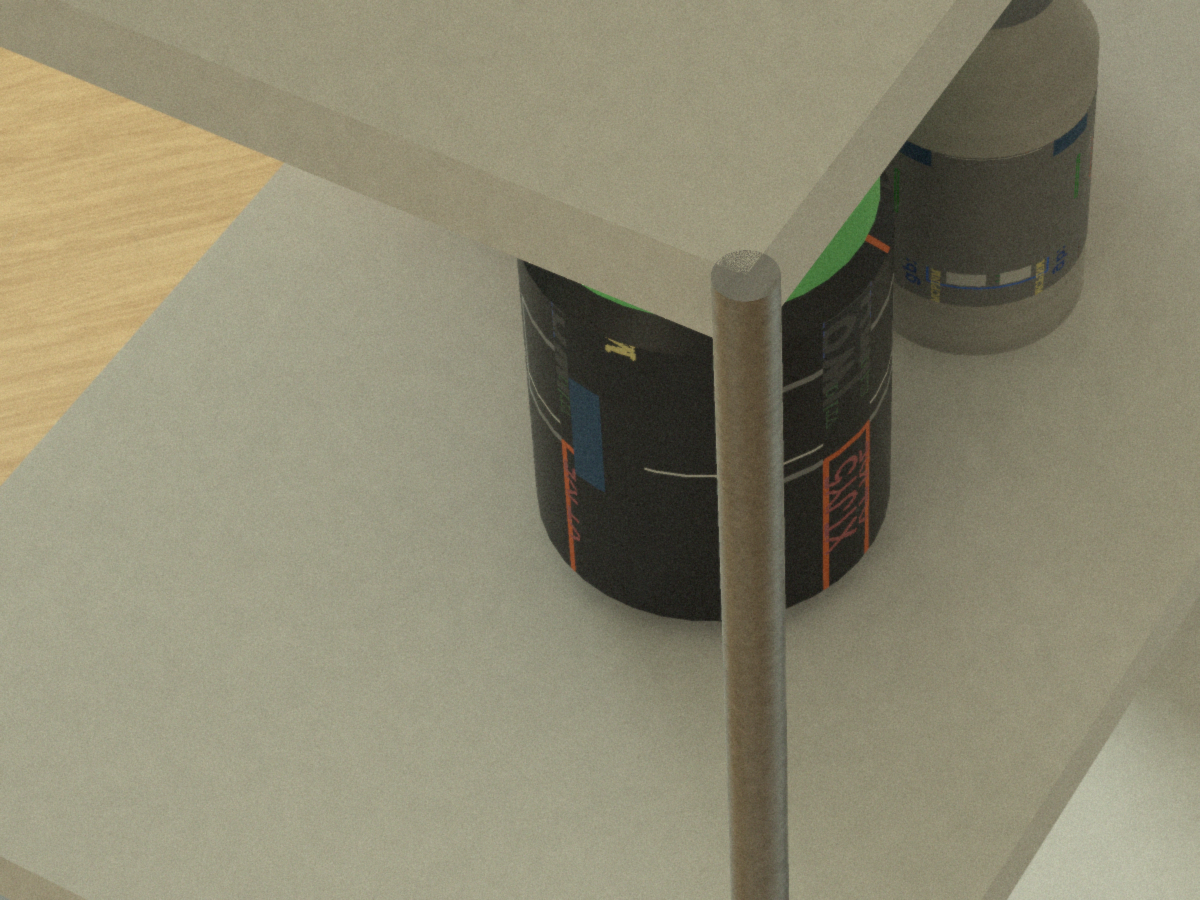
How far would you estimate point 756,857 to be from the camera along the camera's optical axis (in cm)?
62.3

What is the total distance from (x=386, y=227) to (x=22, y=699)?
0.463ft

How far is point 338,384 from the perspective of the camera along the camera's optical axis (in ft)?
2.80

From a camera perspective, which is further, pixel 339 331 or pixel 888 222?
pixel 339 331

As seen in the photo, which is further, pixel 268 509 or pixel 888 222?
pixel 268 509

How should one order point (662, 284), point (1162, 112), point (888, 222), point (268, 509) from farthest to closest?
1. point (1162, 112)
2. point (268, 509)
3. point (888, 222)
4. point (662, 284)

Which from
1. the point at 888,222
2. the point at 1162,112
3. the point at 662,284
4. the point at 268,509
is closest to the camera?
the point at 662,284

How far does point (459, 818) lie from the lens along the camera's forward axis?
77.9 cm

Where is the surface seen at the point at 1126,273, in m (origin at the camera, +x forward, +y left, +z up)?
(0.863, -0.110, 0.037)

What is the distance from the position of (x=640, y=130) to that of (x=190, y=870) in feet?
0.88

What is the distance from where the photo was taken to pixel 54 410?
2390 mm

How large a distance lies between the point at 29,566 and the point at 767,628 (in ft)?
0.92

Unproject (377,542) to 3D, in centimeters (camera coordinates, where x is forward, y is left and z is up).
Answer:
(82.4, 4.5, -1.9)

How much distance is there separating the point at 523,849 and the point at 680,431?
0.280 feet

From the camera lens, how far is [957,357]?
850 mm

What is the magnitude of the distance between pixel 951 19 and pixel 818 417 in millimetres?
206

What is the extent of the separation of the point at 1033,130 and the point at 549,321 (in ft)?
0.37

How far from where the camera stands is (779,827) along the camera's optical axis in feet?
2.03

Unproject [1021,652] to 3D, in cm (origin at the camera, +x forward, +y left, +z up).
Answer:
(79.9, -8.2, -3.9)

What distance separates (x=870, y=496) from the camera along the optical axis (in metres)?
0.80

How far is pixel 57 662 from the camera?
0.81m

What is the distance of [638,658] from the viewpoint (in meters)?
0.80

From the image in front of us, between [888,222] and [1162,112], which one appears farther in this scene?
[1162,112]
